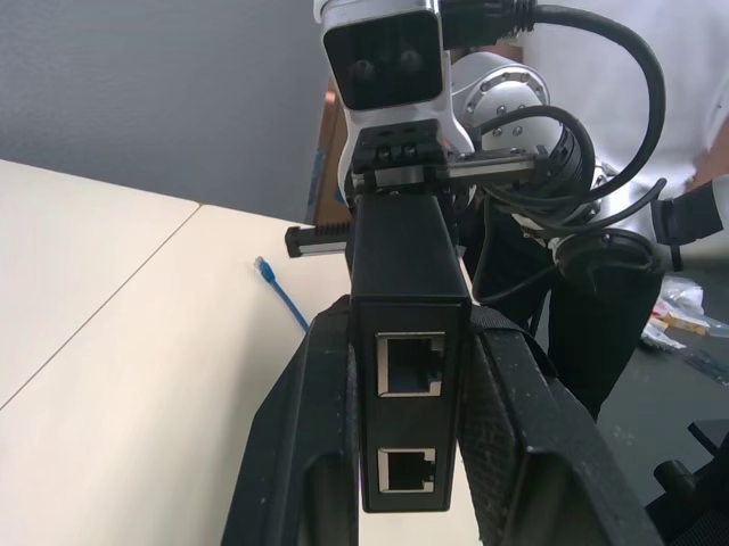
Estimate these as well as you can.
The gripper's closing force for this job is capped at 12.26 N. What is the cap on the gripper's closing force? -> The closing force is capped at 12.26 N.
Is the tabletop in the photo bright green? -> No, the tabletop is a pale cream or white colour.
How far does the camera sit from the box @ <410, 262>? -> 89 mm
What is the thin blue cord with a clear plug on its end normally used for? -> Connecting devices to a wired network
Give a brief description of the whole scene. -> A dark gripper holds a black box-shaped item with two square sockets facing the camera. Behind it is another robot arm with a camera-like unit and thick black cables. A pale table with a blue cord on it fills the left side, with a grey surface behind it.
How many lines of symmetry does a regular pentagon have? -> A regular pentagon has five lines of symmetry.
